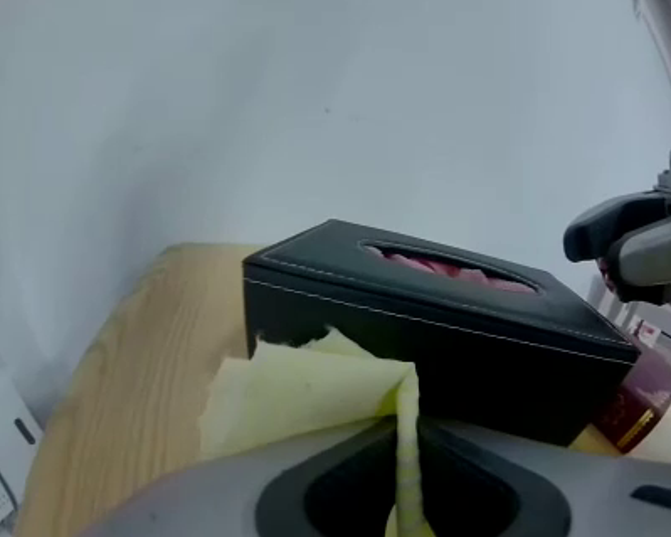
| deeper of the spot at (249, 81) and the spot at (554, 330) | the spot at (249, 81) |
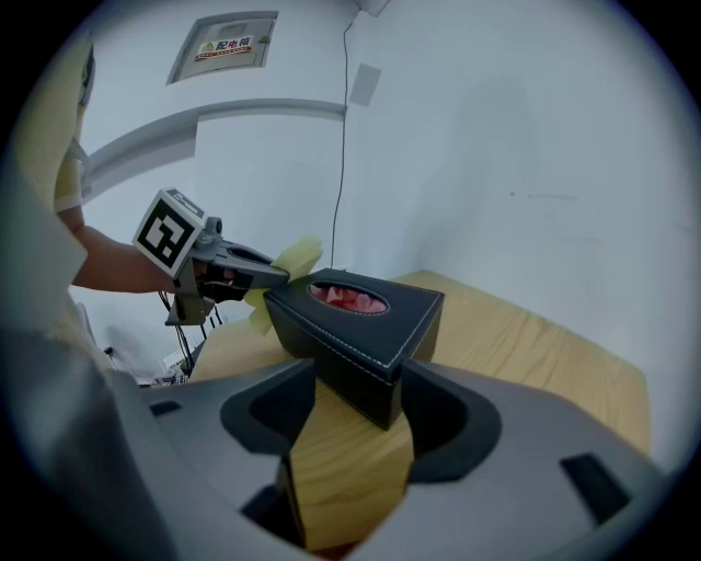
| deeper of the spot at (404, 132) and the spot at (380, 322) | the spot at (404, 132) |
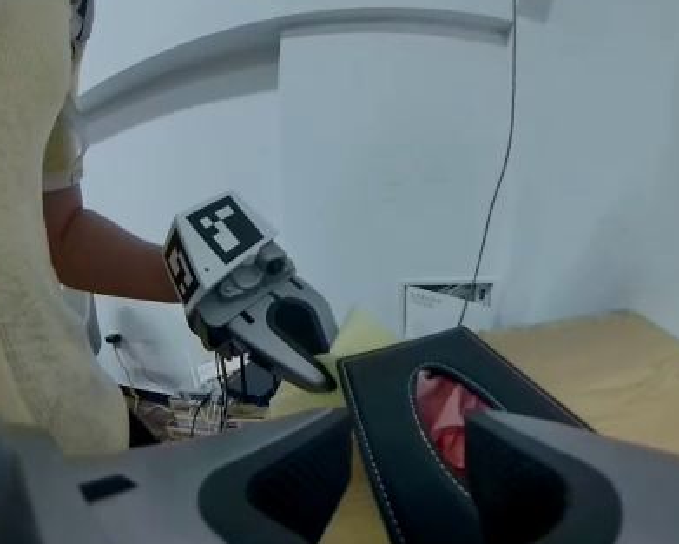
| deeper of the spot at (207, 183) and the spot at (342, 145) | the spot at (207, 183) |
